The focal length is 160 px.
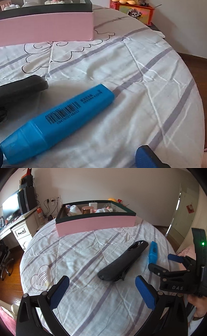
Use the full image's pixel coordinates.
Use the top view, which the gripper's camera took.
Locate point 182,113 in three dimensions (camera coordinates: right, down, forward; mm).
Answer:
(83, 27, 148)

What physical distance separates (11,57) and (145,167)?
0.663 feet

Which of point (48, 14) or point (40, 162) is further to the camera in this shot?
point (48, 14)

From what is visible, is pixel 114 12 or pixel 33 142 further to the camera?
pixel 114 12

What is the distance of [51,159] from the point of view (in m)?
0.098

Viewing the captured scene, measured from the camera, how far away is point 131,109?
14.2cm

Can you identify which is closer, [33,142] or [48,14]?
[33,142]

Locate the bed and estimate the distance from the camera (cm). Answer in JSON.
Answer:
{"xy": [37, 61], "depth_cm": 18.4}

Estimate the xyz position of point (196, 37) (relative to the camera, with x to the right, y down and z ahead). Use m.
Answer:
(1.119, -0.564, 1.573)

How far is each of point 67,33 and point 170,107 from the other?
0.171m

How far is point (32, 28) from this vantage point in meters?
0.206

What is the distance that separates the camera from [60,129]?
105 millimetres

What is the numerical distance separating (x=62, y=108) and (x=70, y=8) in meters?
0.152

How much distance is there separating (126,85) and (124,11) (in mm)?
1117

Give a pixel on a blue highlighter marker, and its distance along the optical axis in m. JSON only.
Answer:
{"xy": [56, 124], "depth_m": 0.105}

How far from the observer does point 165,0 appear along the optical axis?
1.285 metres

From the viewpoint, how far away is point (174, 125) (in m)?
0.136

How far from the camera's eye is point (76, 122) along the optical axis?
0.114 m

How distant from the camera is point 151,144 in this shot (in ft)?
0.388
